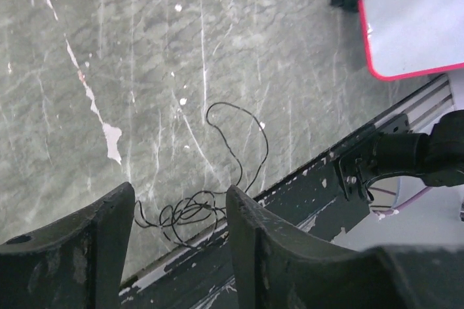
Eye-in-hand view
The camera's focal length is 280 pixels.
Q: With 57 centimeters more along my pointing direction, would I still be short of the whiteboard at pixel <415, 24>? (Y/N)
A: N
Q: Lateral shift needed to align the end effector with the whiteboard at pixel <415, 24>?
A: Looks like 29.1 centimeters to the right.
